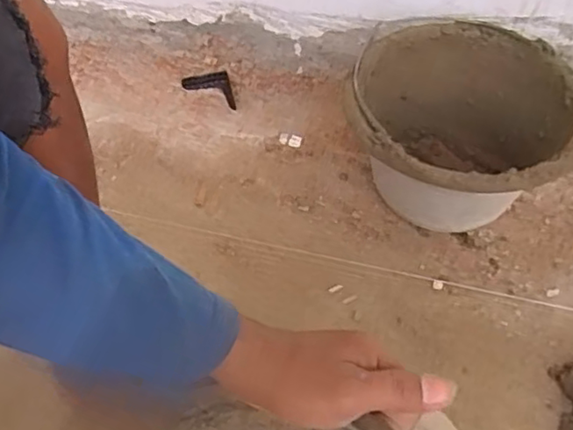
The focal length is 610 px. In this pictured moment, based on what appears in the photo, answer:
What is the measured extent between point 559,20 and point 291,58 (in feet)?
1.254

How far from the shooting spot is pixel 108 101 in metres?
0.968

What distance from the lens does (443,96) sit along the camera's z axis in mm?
831

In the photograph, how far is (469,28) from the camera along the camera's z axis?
780mm

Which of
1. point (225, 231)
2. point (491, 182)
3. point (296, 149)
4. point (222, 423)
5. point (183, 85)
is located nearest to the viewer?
point (222, 423)

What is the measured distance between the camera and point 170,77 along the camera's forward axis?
1007 mm

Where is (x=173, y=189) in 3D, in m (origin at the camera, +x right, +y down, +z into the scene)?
(-0.164, -0.038, 0.860)

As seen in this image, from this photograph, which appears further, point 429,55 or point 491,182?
point 429,55

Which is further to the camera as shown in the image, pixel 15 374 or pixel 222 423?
pixel 15 374

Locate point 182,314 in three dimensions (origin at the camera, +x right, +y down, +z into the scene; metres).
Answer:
(-0.062, 0.057, 0.359)

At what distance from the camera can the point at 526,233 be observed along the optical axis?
0.806 metres

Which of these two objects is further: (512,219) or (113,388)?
(512,219)

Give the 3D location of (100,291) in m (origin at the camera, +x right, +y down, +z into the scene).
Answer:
(-0.104, 0.042, 0.335)

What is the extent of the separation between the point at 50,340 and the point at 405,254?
0.524 metres

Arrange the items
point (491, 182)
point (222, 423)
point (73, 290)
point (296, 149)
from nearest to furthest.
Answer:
point (73, 290), point (222, 423), point (491, 182), point (296, 149)

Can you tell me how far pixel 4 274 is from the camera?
31.4 centimetres

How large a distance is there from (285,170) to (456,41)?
28.1cm

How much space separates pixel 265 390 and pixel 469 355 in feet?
1.263

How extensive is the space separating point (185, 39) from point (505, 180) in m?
0.607

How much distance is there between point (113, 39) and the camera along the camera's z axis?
1.055 m

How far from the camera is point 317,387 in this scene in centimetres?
37.4

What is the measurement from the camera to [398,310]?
0.726m

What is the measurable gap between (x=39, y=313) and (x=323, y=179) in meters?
0.565
